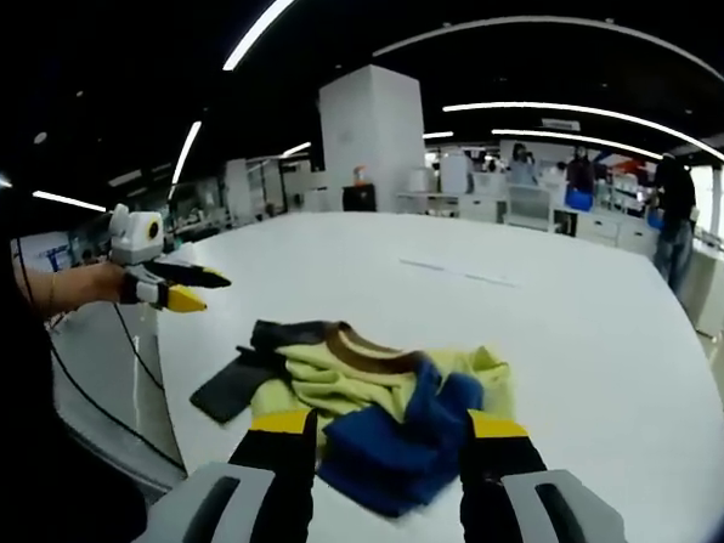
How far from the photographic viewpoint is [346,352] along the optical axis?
0.862ft

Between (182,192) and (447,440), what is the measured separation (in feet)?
20.015

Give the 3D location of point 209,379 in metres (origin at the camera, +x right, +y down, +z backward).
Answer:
(-0.215, 0.143, -0.290)

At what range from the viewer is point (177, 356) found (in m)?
0.342

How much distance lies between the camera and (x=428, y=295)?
0.448 m

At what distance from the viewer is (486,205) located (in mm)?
2147

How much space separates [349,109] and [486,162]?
2.793m

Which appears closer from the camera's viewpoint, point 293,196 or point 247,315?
point 247,315

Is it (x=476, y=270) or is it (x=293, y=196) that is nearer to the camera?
(x=476, y=270)

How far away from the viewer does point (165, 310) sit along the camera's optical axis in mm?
529

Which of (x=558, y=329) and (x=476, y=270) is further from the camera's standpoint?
(x=476, y=270)

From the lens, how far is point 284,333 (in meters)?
0.301

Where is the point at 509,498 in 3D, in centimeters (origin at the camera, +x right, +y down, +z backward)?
(3.6, 5.7, -3.8)

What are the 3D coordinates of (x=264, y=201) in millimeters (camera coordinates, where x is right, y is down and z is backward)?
(-2336, -1700, -5691)

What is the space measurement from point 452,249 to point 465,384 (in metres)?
0.546

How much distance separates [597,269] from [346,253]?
0.709 m

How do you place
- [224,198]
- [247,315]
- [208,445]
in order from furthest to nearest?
1. [224,198]
2. [247,315]
3. [208,445]

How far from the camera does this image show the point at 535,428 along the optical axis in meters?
0.165

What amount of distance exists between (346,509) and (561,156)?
6.799 m

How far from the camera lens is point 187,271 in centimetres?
28.0

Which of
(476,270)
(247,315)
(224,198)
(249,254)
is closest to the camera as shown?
(247,315)

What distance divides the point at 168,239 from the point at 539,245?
17.331 ft

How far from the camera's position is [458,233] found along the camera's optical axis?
84.3 cm
